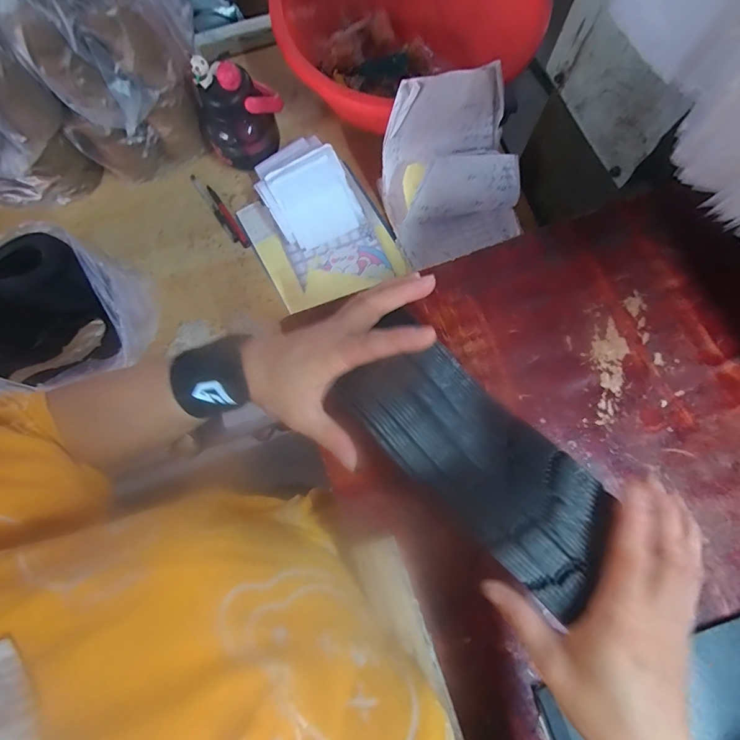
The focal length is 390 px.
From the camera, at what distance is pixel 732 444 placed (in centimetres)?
34.6

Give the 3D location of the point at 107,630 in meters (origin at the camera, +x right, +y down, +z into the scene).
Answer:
(-0.111, 0.110, 0.164)

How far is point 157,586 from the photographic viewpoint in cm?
18.9

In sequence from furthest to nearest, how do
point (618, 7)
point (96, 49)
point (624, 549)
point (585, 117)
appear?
point (96, 49), point (585, 117), point (618, 7), point (624, 549)

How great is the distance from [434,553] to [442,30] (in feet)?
2.98

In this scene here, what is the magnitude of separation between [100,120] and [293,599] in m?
0.67

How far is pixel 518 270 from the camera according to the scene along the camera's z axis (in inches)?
15.54

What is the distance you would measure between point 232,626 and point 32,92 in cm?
71.1

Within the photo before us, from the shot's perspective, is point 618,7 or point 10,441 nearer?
point 10,441

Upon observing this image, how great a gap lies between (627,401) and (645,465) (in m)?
0.06

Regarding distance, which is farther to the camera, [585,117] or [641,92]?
[585,117]

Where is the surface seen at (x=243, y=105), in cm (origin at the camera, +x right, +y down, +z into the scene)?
(-18.1, -37.9, 55.8)

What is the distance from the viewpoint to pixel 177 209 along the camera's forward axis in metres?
0.67

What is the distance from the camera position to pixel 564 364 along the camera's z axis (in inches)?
14.45

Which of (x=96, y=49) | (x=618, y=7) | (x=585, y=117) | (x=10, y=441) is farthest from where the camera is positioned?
(x=96, y=49)

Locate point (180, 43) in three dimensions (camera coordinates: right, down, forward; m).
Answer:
(-0.263, -0.452, 0.539)

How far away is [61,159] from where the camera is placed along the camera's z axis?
0.60m

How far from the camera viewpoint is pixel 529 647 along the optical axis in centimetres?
22.5

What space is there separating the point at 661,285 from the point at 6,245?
0.78 metres

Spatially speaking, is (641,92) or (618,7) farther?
(641,92)

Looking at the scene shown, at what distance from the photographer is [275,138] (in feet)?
2.10

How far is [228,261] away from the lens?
0.64 meters

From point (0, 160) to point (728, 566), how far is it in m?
0.96
